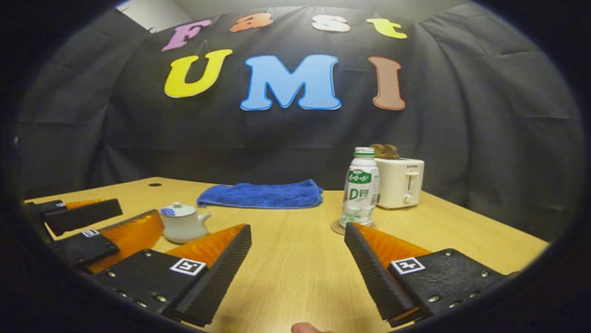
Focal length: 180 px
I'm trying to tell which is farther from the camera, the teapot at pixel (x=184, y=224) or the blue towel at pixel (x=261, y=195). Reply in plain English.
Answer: The blue towel is further.
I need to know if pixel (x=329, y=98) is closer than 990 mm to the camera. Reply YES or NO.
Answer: YES
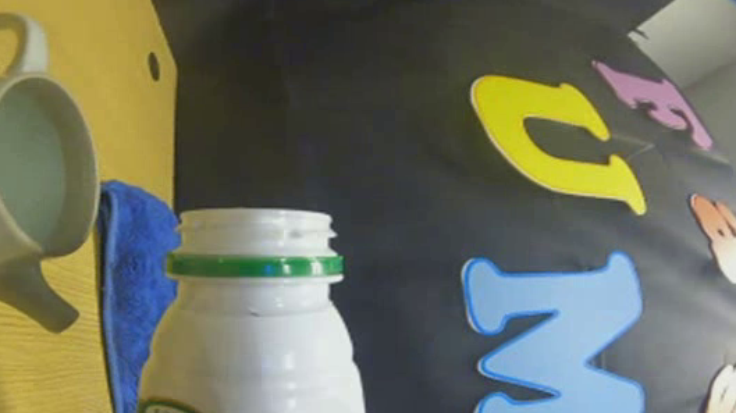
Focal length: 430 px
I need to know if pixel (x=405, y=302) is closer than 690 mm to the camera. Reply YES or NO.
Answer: YES
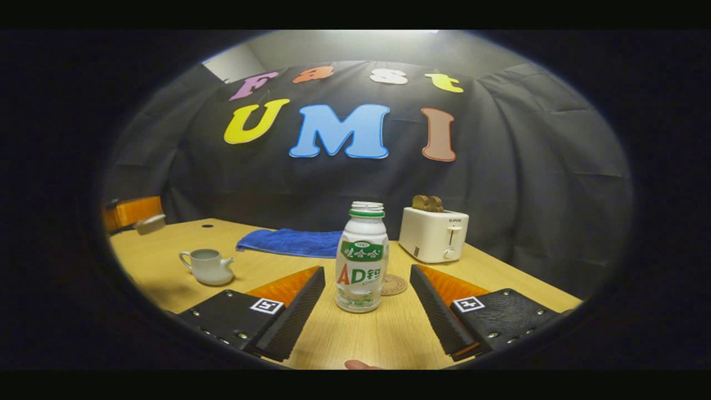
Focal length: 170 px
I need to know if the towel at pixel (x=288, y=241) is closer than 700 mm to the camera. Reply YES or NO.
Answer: YES
